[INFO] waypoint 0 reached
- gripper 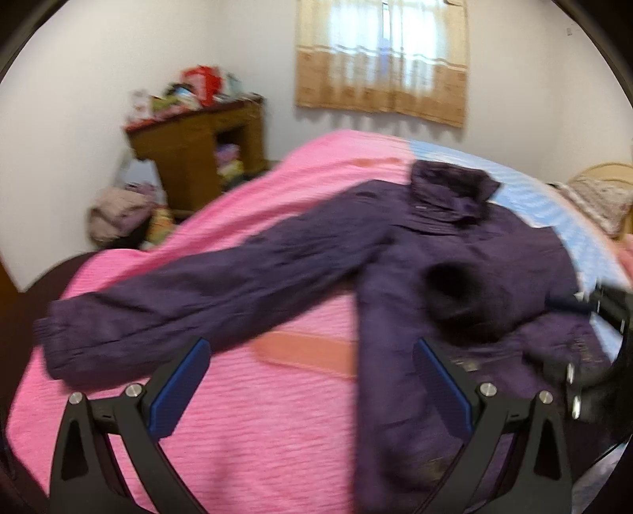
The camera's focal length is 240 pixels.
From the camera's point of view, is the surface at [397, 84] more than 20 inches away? yes
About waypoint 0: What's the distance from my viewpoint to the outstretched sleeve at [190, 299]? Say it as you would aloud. seven inches
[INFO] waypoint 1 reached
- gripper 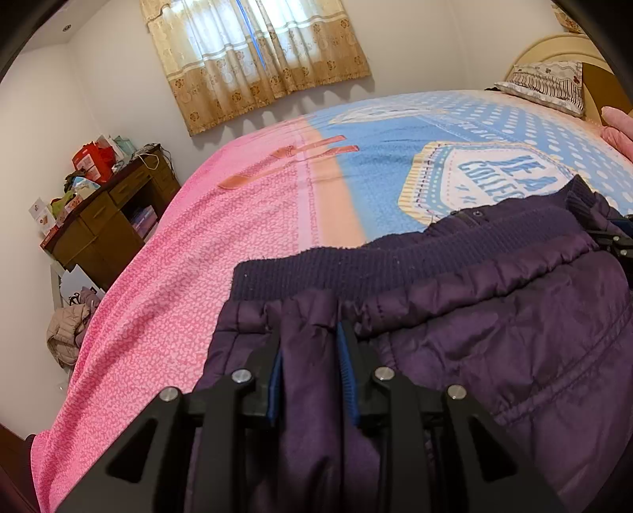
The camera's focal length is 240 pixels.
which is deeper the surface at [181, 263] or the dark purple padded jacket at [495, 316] the surface at [181, 263]
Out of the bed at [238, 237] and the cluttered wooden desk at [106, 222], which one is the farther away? the cluttered wooden desk
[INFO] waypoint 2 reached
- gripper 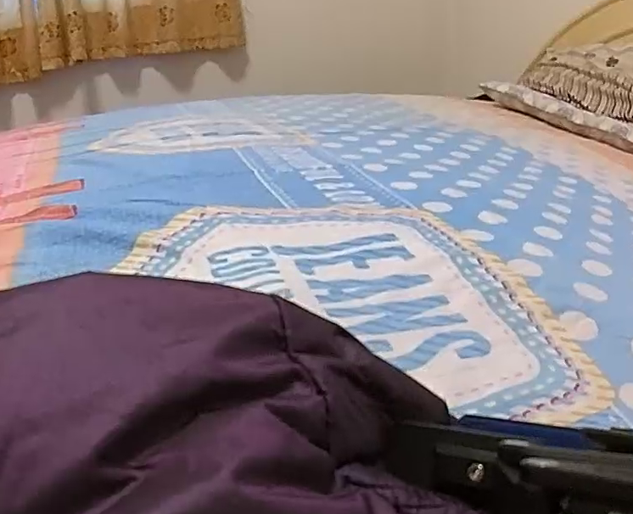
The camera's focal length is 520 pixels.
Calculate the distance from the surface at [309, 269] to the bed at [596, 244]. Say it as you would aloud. thirteen inches
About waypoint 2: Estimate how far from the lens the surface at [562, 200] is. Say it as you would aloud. twenty-five inches
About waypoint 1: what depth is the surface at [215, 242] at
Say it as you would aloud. eleven inches
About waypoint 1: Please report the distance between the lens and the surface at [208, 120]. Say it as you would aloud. fifty-seven inches
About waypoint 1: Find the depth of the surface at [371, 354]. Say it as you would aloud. four inches
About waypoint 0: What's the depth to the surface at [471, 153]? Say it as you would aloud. fifty-seven inches
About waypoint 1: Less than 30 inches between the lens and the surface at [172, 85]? no
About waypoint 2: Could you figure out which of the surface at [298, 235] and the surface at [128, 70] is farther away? the surface at [128, 70]
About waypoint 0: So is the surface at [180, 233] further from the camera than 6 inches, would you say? yes
